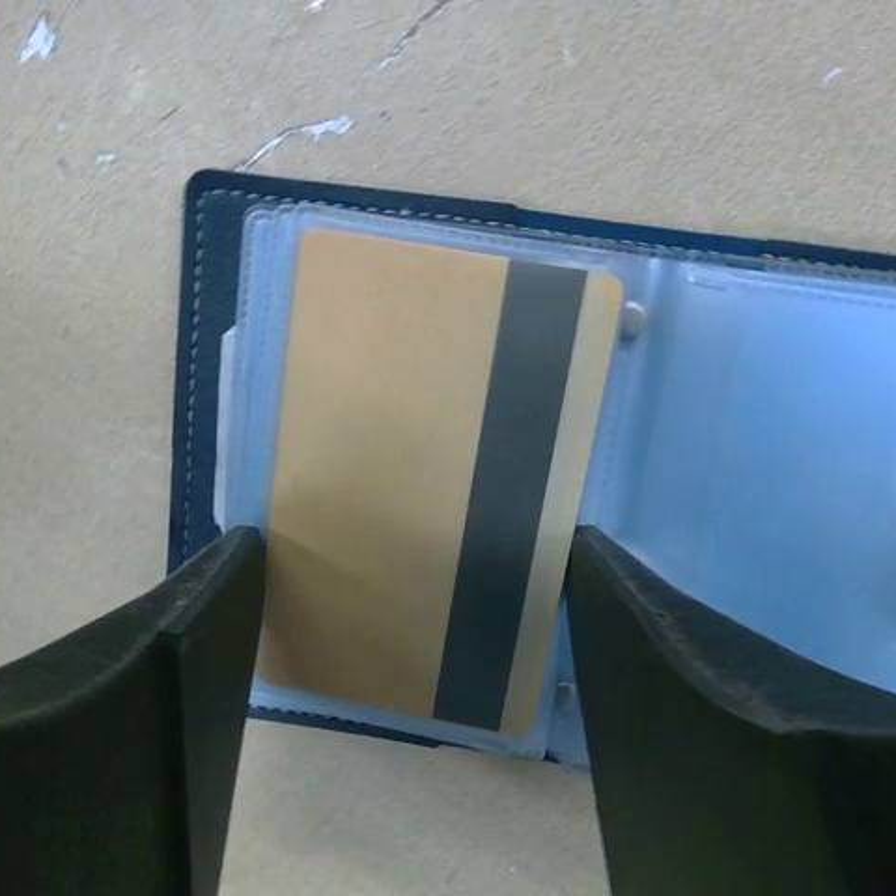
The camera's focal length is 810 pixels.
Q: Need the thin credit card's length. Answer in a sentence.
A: It comes to about 83 mm.
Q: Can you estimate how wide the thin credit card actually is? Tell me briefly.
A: Approximately 53 mm.
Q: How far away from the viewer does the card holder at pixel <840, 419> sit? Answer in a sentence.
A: That's 140 mm.
